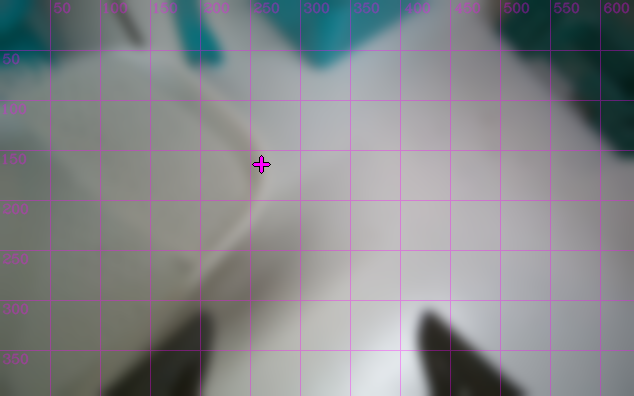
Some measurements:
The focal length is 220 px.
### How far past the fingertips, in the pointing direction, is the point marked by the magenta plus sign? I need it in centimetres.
about 7.6 cm

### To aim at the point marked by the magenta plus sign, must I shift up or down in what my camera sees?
up

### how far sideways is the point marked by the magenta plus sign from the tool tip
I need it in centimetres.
3.6 cm left

